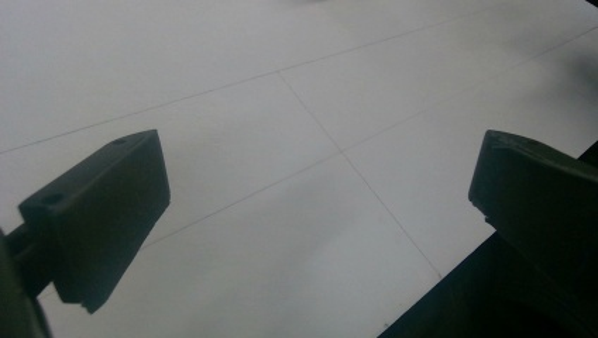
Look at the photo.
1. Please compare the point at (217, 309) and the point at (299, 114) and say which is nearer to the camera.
point at (217, 309)
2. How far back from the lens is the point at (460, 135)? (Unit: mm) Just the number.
267
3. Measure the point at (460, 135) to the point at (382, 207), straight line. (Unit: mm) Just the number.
114
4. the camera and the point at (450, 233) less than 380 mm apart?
yes
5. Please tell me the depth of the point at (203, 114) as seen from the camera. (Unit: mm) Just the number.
223
